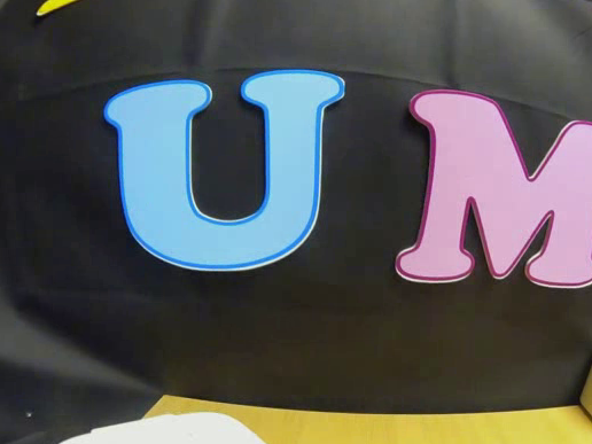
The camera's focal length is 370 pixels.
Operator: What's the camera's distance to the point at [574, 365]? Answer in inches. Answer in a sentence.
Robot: From the viewpoint of this photo, the point at [574, 365] is 20.1 inches away.
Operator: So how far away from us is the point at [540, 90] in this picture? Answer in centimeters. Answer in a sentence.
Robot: The z-distance from the camera to the point at [540, 90] is 40.8 centimeters.
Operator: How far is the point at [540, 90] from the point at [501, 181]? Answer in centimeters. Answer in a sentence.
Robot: The point at [540, 90] and the point at [501, 181] are 17.4 centimeters apart.
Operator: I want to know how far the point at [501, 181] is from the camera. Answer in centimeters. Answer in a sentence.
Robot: The z-distance from the camera to the point at [501, 181] is 44.6 centimeters.
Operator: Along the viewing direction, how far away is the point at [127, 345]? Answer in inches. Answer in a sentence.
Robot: From the lens, the point at [127, 345] is about 22.8 inches away.
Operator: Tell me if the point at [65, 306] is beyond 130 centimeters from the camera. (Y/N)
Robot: N.
